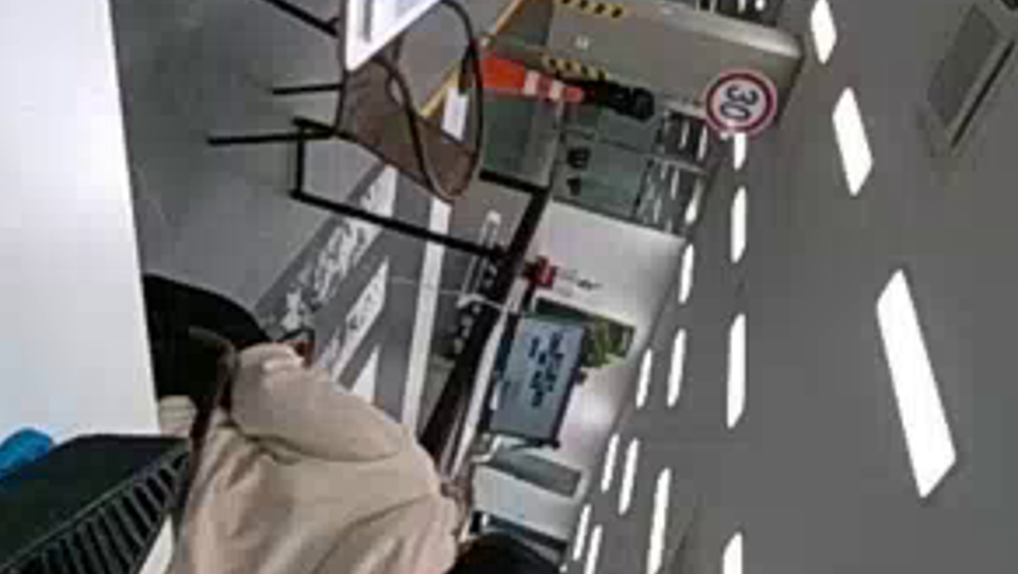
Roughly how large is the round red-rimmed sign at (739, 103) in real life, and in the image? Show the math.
True span ≈ 43.8 cm
Edge pixels: (704, 103), (774, 103)
Span in the image = 774 - 704 = 70 px
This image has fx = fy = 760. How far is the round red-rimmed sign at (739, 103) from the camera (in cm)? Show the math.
Depth = focal length · true span / span in the image = 760 · 43.8 / 70 = 475.5 cm
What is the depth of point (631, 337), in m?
9.586
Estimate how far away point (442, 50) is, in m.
4.587
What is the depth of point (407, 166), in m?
2.072
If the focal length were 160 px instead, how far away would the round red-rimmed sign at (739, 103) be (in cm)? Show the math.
Depth = focal length · true span / span in the image = 160 · 43.8 / 70 = 100.1 cm
